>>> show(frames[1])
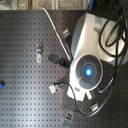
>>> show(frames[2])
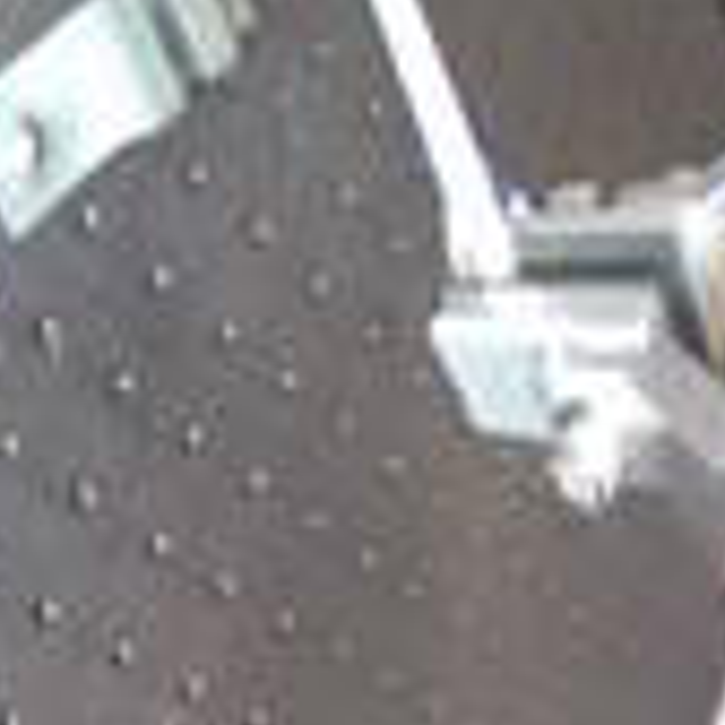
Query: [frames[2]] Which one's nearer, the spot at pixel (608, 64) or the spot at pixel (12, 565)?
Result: spot at pixel (12, 565)
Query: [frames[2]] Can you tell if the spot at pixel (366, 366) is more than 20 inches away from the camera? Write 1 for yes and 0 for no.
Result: 0
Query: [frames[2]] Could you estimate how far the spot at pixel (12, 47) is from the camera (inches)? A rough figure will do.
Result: 9
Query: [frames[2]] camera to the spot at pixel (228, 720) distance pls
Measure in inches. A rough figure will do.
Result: 10
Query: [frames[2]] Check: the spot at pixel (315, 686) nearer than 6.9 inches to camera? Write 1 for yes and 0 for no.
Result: 0
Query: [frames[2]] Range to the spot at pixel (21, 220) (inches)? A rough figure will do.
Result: 9
